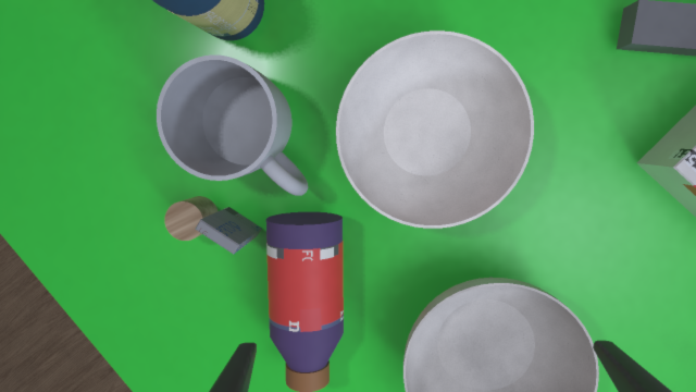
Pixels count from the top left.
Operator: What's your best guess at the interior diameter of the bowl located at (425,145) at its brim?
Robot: 4 inches
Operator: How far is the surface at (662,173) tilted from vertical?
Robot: 0 degrees
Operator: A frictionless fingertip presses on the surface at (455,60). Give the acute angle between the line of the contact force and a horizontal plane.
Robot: 31 degrees
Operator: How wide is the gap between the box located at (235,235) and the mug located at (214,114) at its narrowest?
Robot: 1 inch
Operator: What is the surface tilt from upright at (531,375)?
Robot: 57 degrees
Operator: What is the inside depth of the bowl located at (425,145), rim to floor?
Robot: 2 inches
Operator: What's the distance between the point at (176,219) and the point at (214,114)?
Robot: 3 inches
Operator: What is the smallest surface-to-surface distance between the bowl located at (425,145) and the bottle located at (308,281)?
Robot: 1 inch
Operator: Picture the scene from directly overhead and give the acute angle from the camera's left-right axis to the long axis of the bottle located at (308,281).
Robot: 90 degrees
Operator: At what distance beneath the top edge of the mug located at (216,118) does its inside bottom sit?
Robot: 2 inches
